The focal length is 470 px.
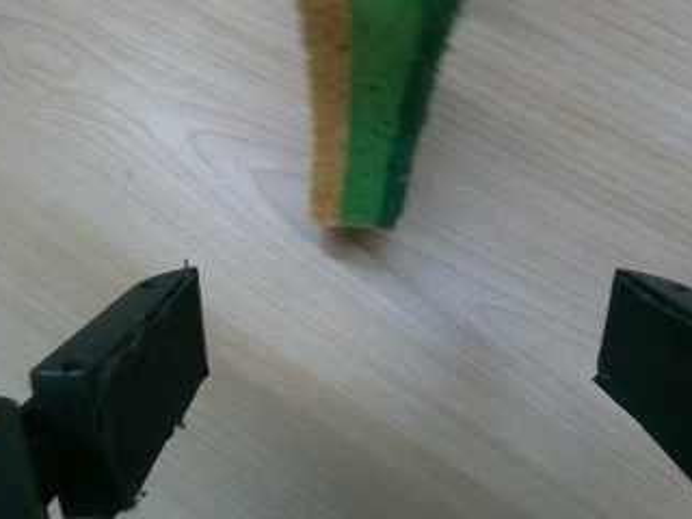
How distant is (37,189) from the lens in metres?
0.168

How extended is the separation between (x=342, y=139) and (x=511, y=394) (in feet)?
0.311

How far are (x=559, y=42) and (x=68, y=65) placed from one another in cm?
18.4

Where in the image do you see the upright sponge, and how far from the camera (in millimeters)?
(373, 107), 102 millimeters

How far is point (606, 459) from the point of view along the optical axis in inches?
5.53

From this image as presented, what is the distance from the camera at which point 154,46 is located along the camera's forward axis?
0.179 metres

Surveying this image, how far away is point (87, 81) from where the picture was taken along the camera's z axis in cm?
17.7

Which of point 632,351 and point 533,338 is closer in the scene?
point 632,351

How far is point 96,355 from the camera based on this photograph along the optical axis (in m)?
0.063

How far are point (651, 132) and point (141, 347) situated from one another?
176mm

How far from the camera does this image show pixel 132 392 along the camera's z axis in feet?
0.226

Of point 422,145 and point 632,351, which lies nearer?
point 632,351

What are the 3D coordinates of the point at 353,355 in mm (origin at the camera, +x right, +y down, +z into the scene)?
(3, 31, 151)

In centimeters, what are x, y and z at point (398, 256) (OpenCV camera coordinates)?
(1.8, -0.1, 15.7)

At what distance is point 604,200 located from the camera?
158mm

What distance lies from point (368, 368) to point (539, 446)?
0.057 meters

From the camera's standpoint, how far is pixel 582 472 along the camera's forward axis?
0.459 feet
